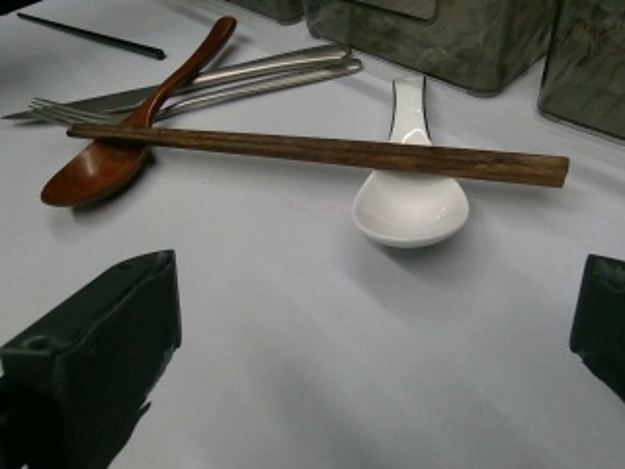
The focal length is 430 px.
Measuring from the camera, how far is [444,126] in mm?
202

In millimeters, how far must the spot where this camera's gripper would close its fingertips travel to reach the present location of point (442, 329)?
45

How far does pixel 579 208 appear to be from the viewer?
15.5 centimetres

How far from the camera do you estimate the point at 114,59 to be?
0.34 metres

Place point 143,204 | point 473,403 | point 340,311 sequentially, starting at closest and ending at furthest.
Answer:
1. point 473,403
2. point 340,311
3. point 143,204

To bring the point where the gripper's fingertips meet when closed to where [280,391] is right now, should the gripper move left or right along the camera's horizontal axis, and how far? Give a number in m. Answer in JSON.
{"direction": "left", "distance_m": 0.024}

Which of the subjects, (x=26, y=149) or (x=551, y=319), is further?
(x=26, y=149)

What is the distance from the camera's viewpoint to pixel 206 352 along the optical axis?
0.15 metres

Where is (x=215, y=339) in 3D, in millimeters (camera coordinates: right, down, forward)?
(-34, 37, 154)

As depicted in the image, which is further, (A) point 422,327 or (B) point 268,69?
(B) point 268,69

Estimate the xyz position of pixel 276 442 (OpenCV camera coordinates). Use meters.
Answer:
(-0.011, 0.062, 0.126)

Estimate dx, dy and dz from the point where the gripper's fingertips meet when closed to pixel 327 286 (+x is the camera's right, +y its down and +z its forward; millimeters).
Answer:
(-8, 13, 46)

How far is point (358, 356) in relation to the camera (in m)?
0.14

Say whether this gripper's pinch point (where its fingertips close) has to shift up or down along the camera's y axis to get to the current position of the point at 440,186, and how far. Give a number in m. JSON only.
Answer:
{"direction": "up", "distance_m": 0.025}

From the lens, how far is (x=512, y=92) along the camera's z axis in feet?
0.68

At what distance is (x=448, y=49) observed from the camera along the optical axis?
211 mm

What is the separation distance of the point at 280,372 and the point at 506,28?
0.18 metres

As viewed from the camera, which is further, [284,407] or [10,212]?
[10,212]

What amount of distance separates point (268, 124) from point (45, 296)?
13.4 centimetres

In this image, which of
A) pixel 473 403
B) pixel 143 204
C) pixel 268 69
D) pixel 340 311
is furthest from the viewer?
pixel 268 69

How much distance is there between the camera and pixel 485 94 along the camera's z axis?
0.688 ft

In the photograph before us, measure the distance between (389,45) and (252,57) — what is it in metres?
0.10

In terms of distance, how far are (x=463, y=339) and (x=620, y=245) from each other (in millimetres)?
66

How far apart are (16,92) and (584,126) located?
1.248ft

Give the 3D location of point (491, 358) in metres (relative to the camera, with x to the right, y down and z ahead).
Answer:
(0.055, 0.038, 0.127)

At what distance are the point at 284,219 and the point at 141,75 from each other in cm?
19.6

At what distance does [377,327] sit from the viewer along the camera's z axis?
0.467ft
